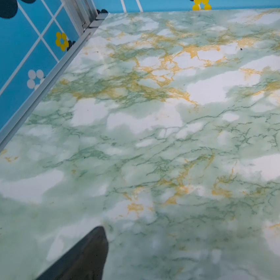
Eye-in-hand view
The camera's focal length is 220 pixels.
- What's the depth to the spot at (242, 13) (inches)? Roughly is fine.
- 13 inches.
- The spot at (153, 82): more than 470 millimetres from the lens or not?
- No.
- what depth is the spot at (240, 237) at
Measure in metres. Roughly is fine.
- 0.16 metres.
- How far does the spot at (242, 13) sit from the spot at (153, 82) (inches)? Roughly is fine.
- 8 inches.
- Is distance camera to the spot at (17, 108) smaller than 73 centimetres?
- Yes.
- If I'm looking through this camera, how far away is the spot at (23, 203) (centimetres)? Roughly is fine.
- 24 centimetres.
